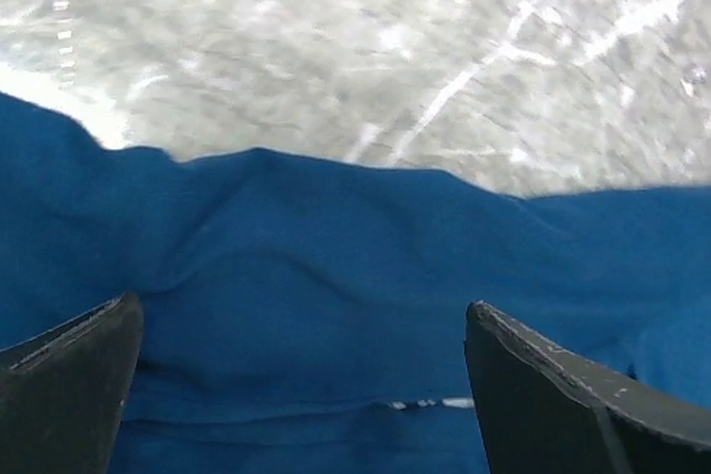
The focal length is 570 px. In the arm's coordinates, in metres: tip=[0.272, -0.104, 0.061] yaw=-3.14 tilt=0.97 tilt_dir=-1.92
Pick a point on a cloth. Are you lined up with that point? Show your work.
Cloth: at (306, 286)
Where the gripper would land if it went straight down: (251, 300)
Gap right in the image ≈ 0.019 m
Gap up in the image ≈ 0.004 m
Image right, in the arm's axes = (cos(yaw), sin(yaw)) = (cos(-3.14), sin(-3.14)) = (-1.000, -0.002)
Image up, in the arm's axes = (-sin(yaw), cos(yaw)) = (0.002, -1.000)
Move = gap right * image right + gap up * image up = 0.019 * (-1.000, -0.002) + 0.004 * (0.002, -1.000) = (-0.019, -0.004) m
Goal = tip + move = (0.272, -0.104) + (-0.019, -0.004) = (0.253, -0.108) m
Distance to move = sqrt((-0.019)^2 + (-0.004)^2) = 0.019 m
Lined up (within 0.02 m)? 0.019 < 0.02, so yes
